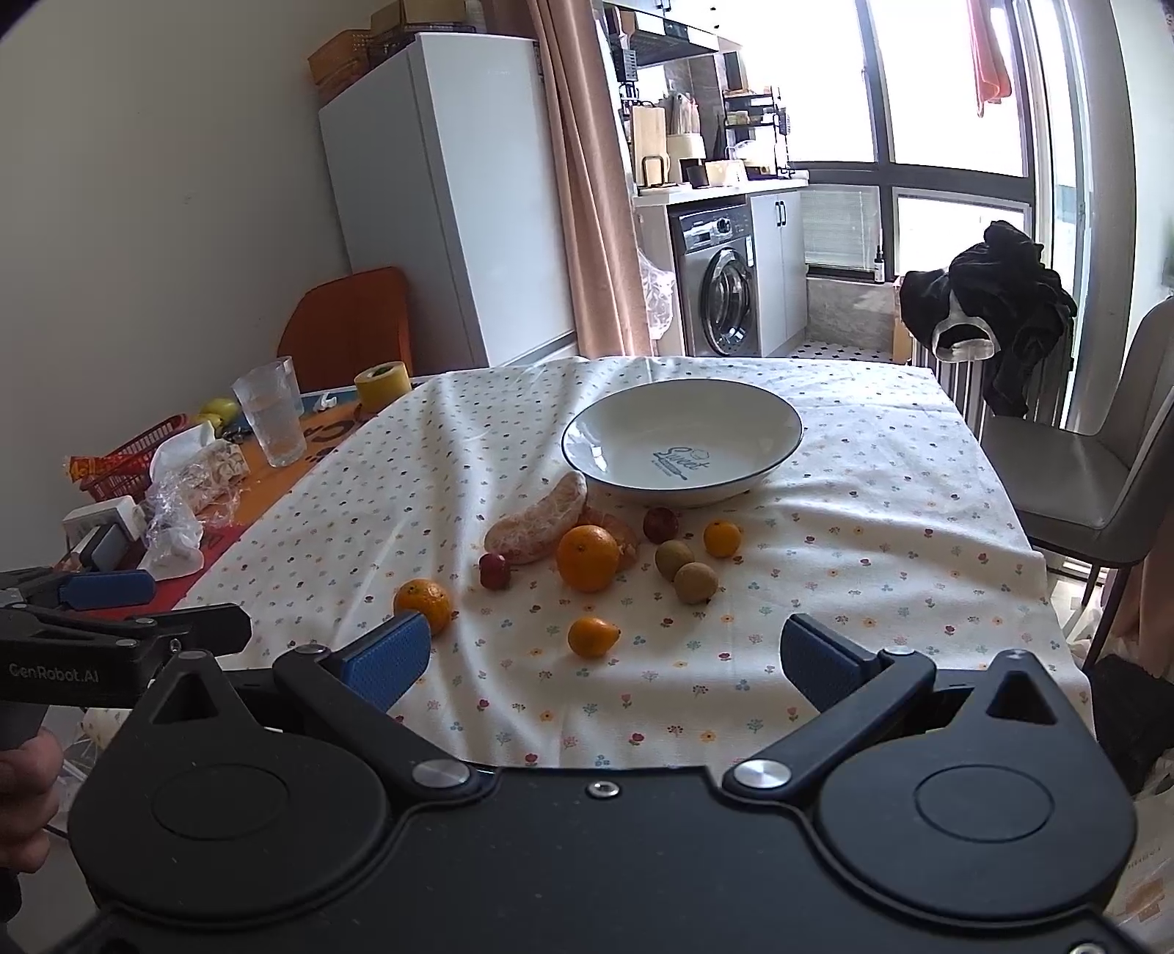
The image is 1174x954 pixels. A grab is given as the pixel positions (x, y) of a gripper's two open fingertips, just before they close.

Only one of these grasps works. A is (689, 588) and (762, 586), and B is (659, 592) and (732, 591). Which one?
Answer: B

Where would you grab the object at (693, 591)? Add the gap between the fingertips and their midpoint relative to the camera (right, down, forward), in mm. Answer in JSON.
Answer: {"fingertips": [[664, 590], [727, 591]], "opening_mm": 41, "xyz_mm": [60, 68, 344]}

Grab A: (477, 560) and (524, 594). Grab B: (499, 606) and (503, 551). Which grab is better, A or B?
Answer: A

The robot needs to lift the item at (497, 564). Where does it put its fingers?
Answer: [[458, 580], [539, 574]]

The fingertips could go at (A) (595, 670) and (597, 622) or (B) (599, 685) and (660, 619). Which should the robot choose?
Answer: A

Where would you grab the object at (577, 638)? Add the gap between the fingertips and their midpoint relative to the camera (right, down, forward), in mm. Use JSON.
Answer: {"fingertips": [[561, 677], [621, 611]], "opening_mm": 60, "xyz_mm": [-6, 95, 320]}

